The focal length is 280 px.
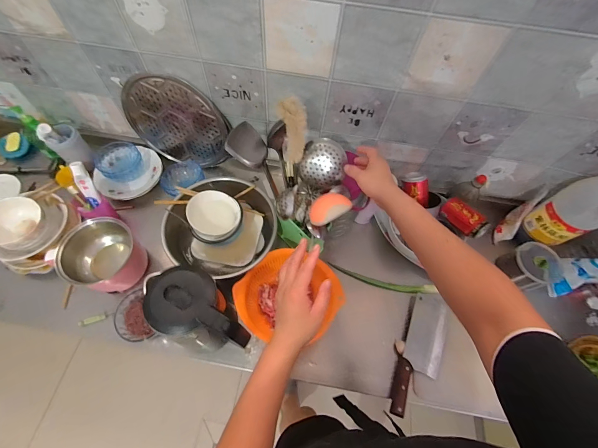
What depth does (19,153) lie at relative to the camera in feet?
3.06

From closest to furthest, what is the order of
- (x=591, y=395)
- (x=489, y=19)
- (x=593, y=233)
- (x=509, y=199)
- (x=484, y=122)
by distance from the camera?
(x=591, y=395), (x=489, y=19), (x=484, y=122), (x=593, y=233), (x=509, y=199)

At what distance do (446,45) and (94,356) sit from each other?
1.89 meters

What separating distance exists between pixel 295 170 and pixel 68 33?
0.64 m

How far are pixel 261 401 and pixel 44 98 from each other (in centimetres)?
109.1

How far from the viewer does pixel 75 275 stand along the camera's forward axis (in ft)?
2.23

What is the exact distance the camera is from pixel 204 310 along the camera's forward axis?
497 mm

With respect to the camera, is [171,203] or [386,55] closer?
[386,55]

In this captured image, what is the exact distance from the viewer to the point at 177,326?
0.49 m

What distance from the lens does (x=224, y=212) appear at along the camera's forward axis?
28.18 inches

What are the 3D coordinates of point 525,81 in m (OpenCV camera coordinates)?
(0.464, -0.294, 0.588)

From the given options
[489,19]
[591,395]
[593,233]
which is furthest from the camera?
[593,233]

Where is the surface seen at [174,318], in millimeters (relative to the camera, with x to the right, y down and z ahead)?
(-223, 168, 492)

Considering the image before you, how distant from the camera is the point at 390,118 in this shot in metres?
0.71

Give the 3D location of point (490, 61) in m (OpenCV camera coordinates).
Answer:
(0.373, -0.319, 0.558)

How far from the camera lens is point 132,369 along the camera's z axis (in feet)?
4.97

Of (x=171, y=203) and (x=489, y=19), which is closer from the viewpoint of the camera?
(x=489, y=19)

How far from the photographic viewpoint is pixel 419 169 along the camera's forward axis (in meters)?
0.85

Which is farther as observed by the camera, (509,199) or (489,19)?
(509,199)

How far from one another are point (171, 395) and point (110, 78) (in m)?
1.57

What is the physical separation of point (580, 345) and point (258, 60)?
1.08 m

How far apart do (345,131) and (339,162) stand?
0.667 feet

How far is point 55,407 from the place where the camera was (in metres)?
1.29
